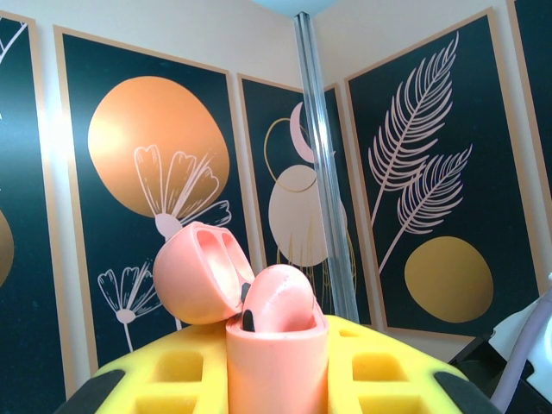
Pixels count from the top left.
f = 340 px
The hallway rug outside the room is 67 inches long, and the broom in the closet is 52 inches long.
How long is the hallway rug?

67 inches

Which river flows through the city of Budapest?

The Danube flows through Budapest.

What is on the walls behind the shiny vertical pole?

Dark panels with plant and circle designs

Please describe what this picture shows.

A yellow gripper holds up an open pink case in front of pale walls hung with dark botanical art panels and a shiny vertical pole in the corner.

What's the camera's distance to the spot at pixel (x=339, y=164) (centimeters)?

approximately 88.2 centimeters

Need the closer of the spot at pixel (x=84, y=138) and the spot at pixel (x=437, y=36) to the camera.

the spot at pixel (x=84, y=138)

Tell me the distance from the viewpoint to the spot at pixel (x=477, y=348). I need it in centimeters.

approximately 23.3 centimeters

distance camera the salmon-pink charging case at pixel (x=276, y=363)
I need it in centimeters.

approximately 6.2 centimeters

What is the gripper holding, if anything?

A small pink case with its lid open

